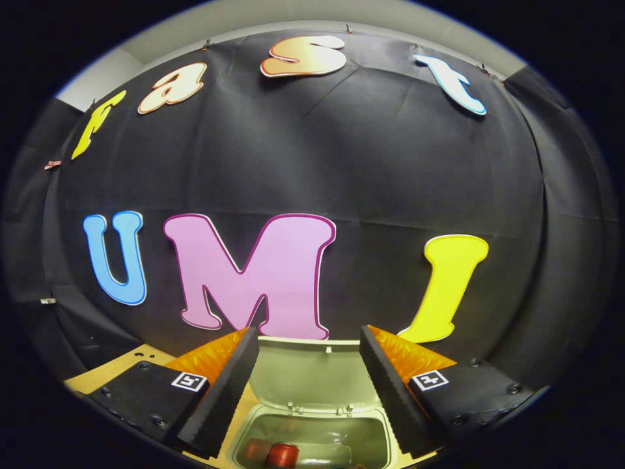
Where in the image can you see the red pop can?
(281, 454)

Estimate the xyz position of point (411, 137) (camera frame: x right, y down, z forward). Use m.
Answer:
(0.177, -0.199, 0.307)

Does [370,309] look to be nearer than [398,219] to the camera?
No

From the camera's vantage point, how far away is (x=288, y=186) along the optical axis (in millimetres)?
334

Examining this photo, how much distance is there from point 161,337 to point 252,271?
473mm

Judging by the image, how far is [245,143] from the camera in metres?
0.329

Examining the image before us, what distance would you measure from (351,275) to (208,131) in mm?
412

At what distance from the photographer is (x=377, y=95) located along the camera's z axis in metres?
0.303

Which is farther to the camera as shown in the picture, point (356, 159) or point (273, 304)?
point (273, 304)

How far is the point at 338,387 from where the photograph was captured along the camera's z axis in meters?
0.173

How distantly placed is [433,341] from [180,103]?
86.6 cm

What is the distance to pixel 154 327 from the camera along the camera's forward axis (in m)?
0.432

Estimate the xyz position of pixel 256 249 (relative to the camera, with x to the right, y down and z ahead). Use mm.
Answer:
(-96, 29, 349)

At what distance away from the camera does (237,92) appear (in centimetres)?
31.6

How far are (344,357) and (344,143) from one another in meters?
0.343

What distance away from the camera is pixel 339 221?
1.099 feet

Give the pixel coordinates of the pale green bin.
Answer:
(314, 432)

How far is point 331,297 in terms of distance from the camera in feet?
1.173
